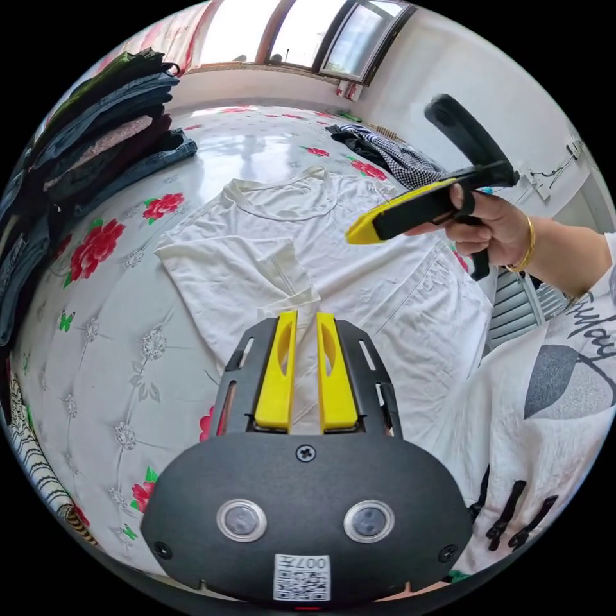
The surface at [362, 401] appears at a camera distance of 67mm.
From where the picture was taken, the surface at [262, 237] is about 233mm away.
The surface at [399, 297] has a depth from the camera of 252mm.
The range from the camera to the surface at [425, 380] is 208mm.
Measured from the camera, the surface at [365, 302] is 233mm away.
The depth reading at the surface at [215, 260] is 204mm.
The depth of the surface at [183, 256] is 193mm.
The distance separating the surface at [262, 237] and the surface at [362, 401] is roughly 234mm.
